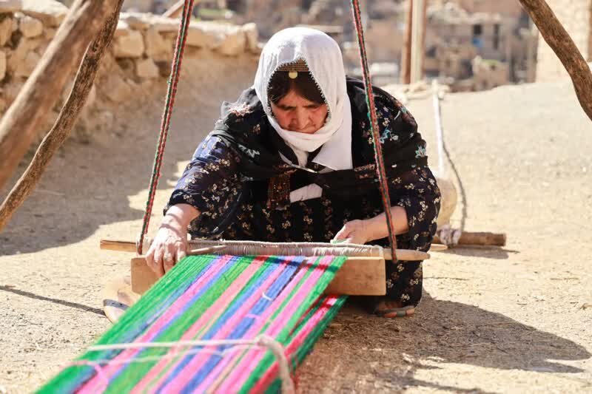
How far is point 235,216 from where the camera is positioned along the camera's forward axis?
3.27 metres

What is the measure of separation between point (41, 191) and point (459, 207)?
3.28m

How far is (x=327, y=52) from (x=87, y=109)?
5.26 meters

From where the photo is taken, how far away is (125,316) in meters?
2.24

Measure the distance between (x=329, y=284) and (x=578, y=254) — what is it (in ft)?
7.93

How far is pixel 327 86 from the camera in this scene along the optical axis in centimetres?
295

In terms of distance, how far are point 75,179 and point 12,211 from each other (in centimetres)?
345

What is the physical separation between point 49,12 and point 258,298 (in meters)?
5.51

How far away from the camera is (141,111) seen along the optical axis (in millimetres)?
8492

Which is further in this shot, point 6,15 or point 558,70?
point 558,70

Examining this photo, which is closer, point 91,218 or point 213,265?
point 213,265

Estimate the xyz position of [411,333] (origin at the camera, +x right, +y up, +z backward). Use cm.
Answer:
(45, -53, -300)

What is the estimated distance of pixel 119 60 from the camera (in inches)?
334

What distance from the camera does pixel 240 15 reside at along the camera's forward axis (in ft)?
93.2

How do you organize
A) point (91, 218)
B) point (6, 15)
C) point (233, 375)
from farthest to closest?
point (6, 15), point (91, 218), point (233, 375)

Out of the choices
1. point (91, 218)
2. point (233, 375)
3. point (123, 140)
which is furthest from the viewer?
point (123, 140)

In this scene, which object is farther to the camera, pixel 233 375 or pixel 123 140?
pixel 123 140

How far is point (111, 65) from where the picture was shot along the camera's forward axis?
8.27m

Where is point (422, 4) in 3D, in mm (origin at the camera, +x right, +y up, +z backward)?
(1906, 2901, -11602)

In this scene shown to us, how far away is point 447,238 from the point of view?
15.2ft

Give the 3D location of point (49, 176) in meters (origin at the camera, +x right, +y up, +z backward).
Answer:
(-2.10, 0.18, -6.57)

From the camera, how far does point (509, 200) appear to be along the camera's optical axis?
615 centimetres

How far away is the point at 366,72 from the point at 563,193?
13.6 ft
